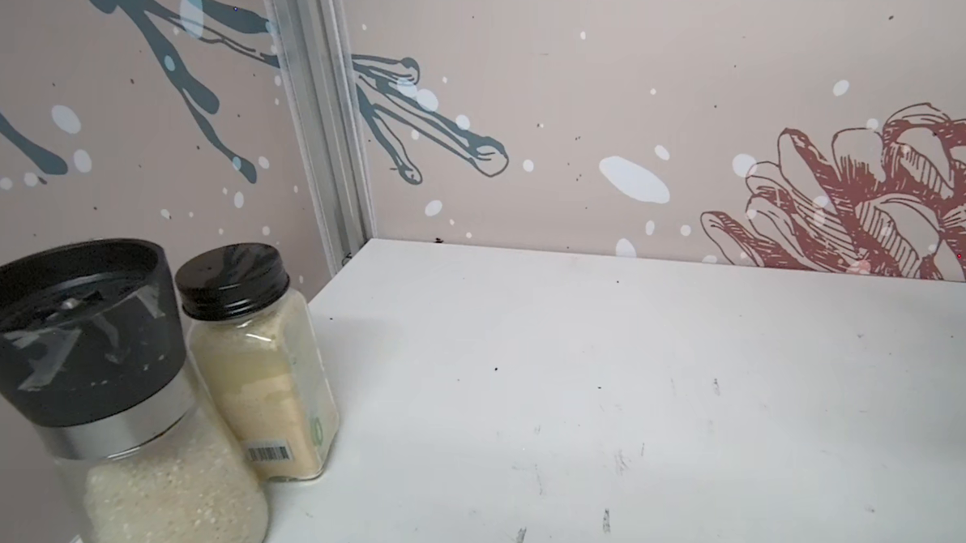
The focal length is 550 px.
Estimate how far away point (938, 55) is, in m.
0.398
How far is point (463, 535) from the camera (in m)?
0.248
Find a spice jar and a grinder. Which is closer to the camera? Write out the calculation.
Spice jar: at (260, 367), depth ≈ 23.7 cm
Grinder: at (126, 436), depth ≈ 18.9 cm
Comparison: 18.9 < 23.7
Closer: grinder
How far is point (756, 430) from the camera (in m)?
0.296
